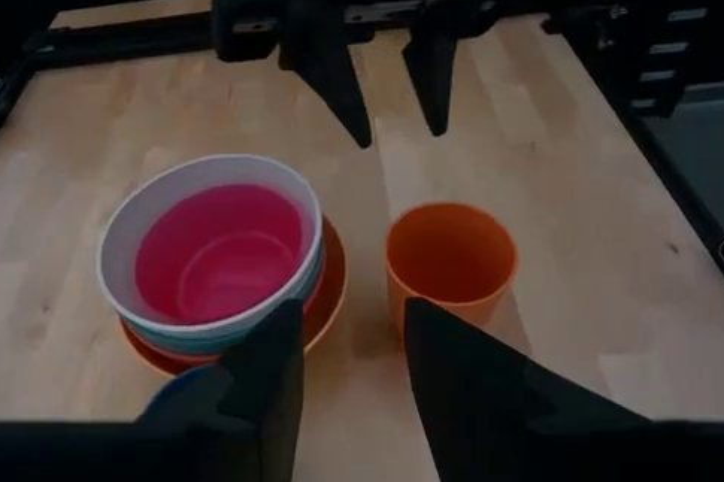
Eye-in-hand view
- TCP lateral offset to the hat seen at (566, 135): no hat in view
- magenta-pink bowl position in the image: (221, 257)
